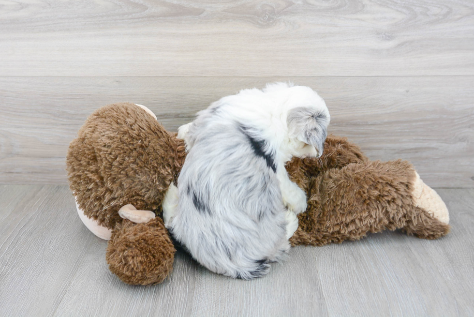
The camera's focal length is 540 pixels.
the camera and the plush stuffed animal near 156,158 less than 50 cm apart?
nope
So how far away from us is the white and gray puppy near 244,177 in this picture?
approx. 65.4 cm
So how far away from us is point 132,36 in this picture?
approx. 80.1 cm
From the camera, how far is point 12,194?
approx. 90.3 cm
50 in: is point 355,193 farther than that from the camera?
nope
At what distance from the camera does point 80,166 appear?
approx. 70.6 cm
